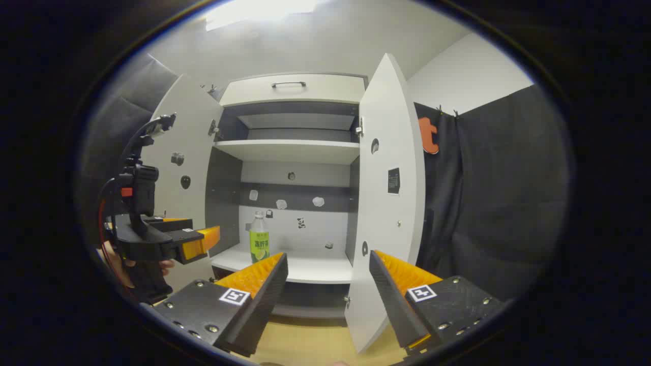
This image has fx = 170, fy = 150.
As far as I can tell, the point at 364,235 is 35 centimetres from the camera.
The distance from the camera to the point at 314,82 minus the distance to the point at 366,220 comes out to 10 centimetres.
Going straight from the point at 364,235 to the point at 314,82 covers 55 centimetres.
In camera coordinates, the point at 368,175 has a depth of 36 centimetres.
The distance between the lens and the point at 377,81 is 28 centimetres.
